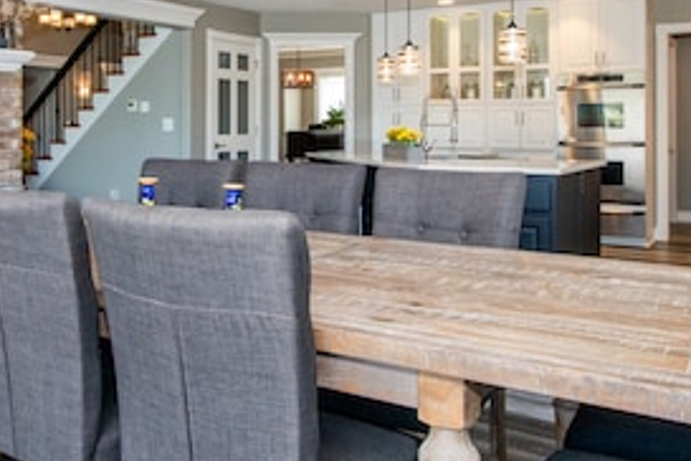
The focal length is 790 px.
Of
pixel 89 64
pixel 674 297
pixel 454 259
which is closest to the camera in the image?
pixel 674 297

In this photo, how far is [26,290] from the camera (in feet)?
5.17

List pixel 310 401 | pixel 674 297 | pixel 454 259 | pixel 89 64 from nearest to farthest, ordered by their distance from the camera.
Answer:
1. pixel 310 401
2. pixel 674 297
3. pixel 454 259
4. pixel 89 64

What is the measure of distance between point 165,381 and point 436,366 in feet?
1.56

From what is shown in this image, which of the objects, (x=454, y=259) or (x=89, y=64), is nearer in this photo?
(x=454, y=259)

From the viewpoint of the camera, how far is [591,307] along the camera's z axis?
1.73m

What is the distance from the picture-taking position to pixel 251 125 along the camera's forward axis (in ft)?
28.0

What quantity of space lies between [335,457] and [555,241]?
135 inches

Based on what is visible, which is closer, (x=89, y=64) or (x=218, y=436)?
(x=218, y=436)

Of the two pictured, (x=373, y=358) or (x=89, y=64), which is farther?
(x=89, y=64)

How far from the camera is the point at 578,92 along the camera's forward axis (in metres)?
8.10

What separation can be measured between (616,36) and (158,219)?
7317 millimetres

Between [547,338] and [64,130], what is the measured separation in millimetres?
6895

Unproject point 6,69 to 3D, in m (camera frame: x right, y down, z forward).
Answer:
(-2.20, -1.04, 4.81)

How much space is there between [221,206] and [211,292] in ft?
5.46

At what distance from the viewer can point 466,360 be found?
139 centimetres

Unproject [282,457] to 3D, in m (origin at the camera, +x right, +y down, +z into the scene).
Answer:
(-0.11, 0.37, 1.39)

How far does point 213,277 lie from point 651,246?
7.06 metres

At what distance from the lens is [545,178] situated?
190 inches

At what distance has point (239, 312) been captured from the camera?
4.33ft

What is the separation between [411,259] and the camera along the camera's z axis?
87.7 inches

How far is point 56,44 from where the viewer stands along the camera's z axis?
11.0m

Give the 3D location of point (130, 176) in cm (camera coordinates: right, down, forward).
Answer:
(-212, -53, 758)
